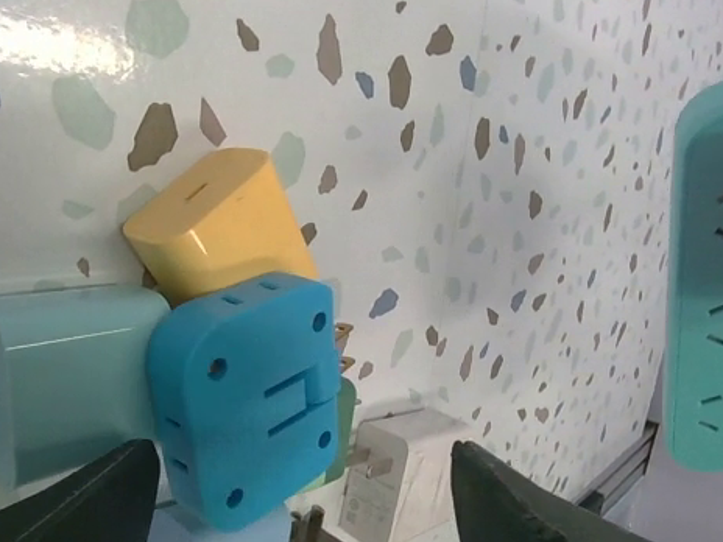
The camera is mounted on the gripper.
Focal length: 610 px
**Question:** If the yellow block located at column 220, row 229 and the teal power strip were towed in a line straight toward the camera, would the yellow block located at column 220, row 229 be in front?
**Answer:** yes

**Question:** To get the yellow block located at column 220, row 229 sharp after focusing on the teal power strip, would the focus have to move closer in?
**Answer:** yes

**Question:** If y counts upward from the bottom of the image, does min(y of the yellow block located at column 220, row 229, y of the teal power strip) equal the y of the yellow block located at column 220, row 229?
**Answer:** no

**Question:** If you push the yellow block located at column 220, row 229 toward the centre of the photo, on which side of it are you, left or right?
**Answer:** left

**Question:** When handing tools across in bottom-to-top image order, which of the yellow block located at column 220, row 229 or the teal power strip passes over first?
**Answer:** the teal power strip

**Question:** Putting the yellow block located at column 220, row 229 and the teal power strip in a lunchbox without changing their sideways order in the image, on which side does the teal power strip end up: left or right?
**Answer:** right

